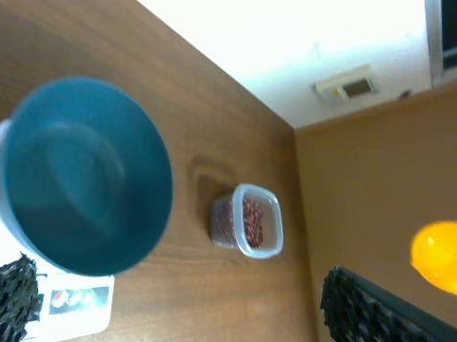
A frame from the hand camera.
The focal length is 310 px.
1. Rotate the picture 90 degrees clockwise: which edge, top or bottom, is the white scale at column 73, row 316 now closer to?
top
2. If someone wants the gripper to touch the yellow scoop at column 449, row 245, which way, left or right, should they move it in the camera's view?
right
